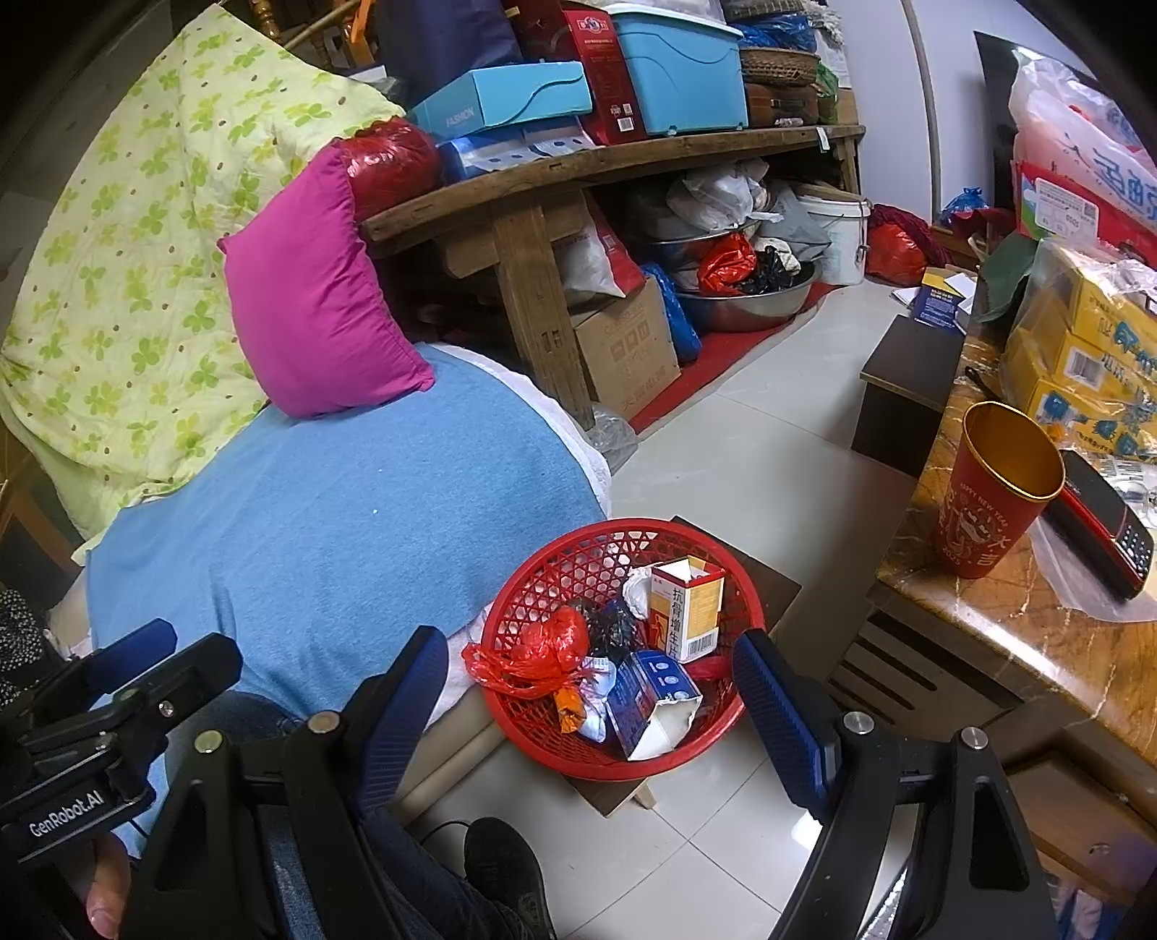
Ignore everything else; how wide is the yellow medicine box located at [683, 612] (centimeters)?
6.3 cm

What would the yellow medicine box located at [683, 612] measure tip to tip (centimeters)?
9.8 cm

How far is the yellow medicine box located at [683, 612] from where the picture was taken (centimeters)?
36.1 cm

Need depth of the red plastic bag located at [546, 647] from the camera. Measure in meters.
0.380 m

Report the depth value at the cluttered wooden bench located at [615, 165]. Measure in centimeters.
61.5 cm

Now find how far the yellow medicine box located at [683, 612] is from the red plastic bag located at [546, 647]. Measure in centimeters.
12.4 cm

